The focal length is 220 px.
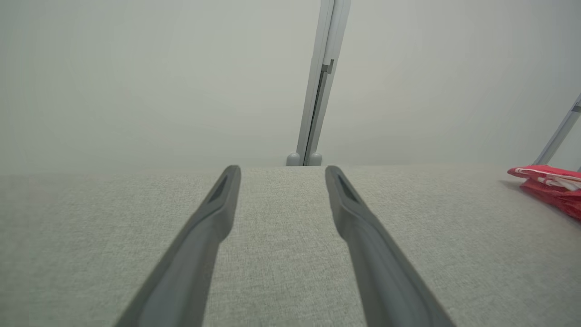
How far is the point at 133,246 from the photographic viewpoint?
7.28 inches

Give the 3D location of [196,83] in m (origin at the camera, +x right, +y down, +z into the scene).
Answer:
(-0.214, -0.166, 0.511)

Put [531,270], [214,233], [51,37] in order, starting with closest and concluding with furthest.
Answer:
[214,233], [531,270], [51,37]

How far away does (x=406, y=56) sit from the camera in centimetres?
59.1

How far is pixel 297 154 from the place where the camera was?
662 mm

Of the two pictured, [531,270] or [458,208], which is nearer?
[531,270]

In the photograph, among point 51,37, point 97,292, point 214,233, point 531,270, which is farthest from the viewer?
point 51,37

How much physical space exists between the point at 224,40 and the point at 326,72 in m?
0.257

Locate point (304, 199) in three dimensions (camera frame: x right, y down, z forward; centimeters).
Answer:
(1.9, 5.3, 27.3)

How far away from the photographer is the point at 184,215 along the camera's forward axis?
226 mm

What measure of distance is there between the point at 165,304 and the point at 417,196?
324 mm

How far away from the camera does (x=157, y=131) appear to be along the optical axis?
543 mm

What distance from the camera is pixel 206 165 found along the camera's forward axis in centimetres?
61.1

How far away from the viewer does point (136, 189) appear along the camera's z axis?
0.855 feet

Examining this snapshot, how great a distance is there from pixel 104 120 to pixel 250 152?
351 mm

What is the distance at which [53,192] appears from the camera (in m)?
0.237

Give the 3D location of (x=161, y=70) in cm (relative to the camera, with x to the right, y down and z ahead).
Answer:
(-28.0, -18.8, 48.2)

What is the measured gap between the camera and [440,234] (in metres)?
0.236

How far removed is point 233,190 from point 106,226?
0.636ft

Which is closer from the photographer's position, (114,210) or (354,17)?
(114,210)

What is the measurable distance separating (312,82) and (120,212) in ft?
1.596

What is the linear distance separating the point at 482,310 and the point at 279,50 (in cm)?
53.7

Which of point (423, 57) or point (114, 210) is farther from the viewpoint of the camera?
point (423, 57)
